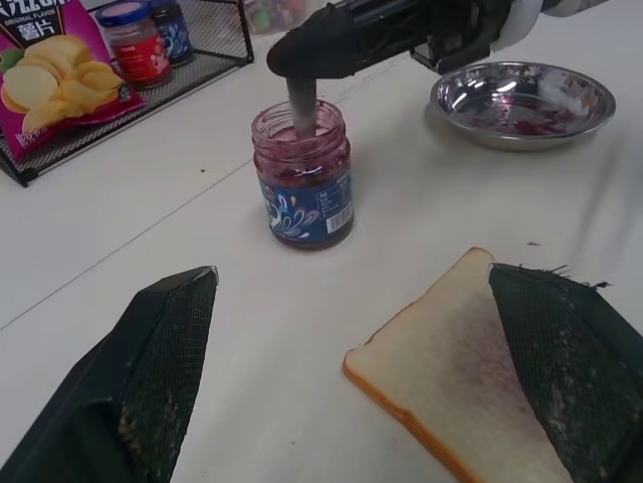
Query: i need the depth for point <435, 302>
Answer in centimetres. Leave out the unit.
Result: 20.1
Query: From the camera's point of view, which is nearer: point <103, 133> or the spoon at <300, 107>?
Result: spoon at <300, 107>
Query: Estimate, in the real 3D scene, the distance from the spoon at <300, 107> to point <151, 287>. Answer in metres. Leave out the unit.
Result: 0.164
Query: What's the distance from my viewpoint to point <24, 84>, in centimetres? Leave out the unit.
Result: 33.6
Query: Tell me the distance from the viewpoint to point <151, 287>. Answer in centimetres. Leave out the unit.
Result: 8.0
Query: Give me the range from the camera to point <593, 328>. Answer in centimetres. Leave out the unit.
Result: 6.6
